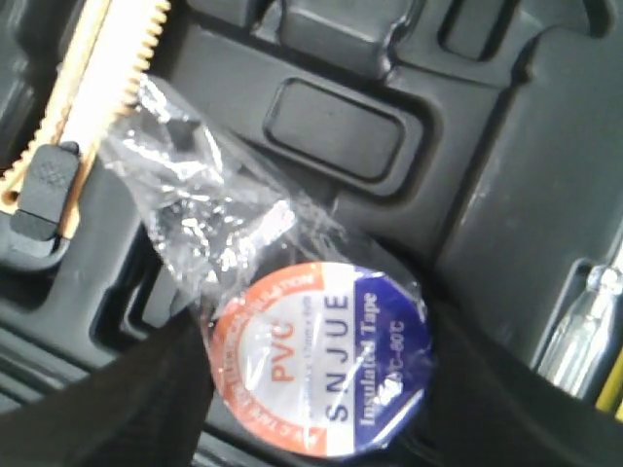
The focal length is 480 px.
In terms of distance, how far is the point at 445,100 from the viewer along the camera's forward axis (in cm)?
13.6

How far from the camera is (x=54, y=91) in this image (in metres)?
0.155

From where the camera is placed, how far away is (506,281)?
13.1 centimetres

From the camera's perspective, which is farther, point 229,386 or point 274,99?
point 274,99

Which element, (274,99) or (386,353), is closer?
(386,353)

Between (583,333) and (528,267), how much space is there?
0.073 ft

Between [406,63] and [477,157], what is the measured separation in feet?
0.110

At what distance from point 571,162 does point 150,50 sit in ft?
0.420

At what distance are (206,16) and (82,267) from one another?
3.31 inches

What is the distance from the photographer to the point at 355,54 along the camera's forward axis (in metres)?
0.138

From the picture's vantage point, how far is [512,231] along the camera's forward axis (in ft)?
0.430

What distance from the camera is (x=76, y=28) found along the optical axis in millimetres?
156

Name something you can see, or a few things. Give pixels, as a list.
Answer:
- tape roll [322, 359]

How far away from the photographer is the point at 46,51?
15.7cm

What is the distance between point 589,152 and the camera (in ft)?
0.431

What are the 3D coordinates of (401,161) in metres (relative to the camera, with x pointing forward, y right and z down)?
(0.142, 0.027, -0.015)

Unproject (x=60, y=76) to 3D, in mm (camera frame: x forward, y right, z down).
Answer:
(155, -80, -44)
